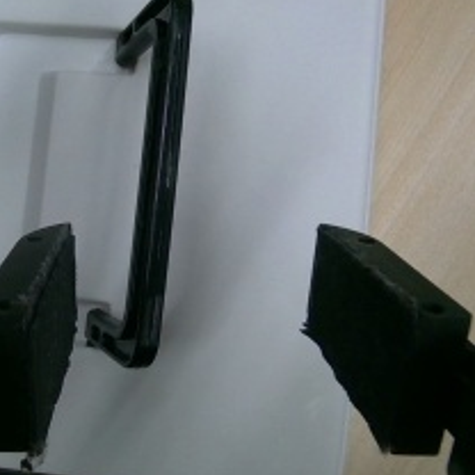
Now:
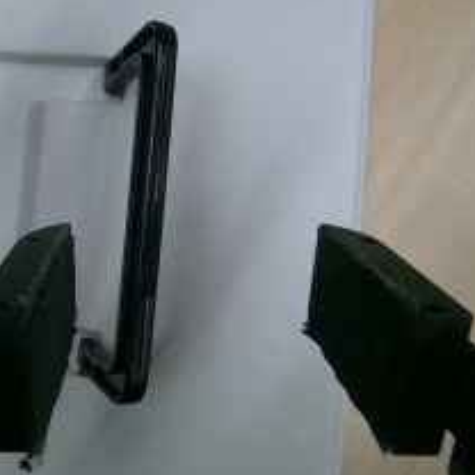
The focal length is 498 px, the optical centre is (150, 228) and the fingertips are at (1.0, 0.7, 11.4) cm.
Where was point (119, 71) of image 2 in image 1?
[132, 41]
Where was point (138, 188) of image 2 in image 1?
[149, 168]
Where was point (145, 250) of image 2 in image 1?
[155, 236]
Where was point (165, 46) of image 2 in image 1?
[181, 13]
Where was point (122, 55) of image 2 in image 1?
[135, 25]
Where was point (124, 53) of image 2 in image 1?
[137, 22]
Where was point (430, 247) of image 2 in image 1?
[439, 226]
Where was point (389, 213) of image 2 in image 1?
[398, 192]
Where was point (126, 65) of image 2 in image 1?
[140, 33]
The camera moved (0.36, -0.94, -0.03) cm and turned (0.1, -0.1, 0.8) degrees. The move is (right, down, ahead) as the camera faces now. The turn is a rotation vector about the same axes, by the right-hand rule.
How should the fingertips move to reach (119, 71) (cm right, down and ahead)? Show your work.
In image 1: (132, 41)
Lens distortion: small
Corrected for the turn = (132, 41) rotated by (-0.1, 0.1, -0.8) degrees = (130, 42)
Disparity in y = 42 - 71 = -29 px
Pixels from centre = 42 - 228 = -186 px
Depth = (focal length * move down - pixels from centre * move ahead) / disparity = (498 * (-0.94) - (-186) * (-0.03)) / (-29) = (-468.12 - 5.58) / (-29) = -473.7 / (-29) = 16.3 cm
Right of the camera = (x - centre x) * depth / focal length = (119 - 150) * 16.3 / 498 = -1.0 cm
Down from the camera = (y - centre y) * depth / focal length = (71 - 228) * 16.3 / 498 = -5.1 cm
From the fingertips = (right, down, depth) - fingertips = (-1.0, -5.1, 16.3) - (1.0, 0.7, 11.4) = (-2.0, -5.8, 4.9) cm
Would the fingertips close on that exact spot? no
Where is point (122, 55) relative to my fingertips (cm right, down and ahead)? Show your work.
In image 1: (135, 25)
Lens distortion: small
Corrected for the turn = (135, 25) rotated by (-0.1, 0.1, -0.8) degrees = (133, 26)
Disparity in y = 26 - 55 = -29 px
Pixels from centre = 26 - 228 = -202 px
Depth = (focal length * move down - pixels from centre * move ahead) / disparity = (498 * (-0.94) - (-202) * (-0.03)) / (-29) = (-468.12 - 6.06) / (-29) = -474.18 / (-29) = 16.4 cm
Right of the camera = (x - centre x) * depth / focal length = (122 - 150) * 16.4 / 498 = -0.9 cm
Down from the camera = (y - centre y) * depth / focal length = (55 - 228) * 16.4 / 498 = -5.7 cm
From the fingertips = (right, down, depth) - fingertips = (-0.9, -5.7, 16.4) - (1.0, 0.7, 11.4) = (-1.9, -6.4, 5.0) cm
Would the fingertips close on that exact spot? no
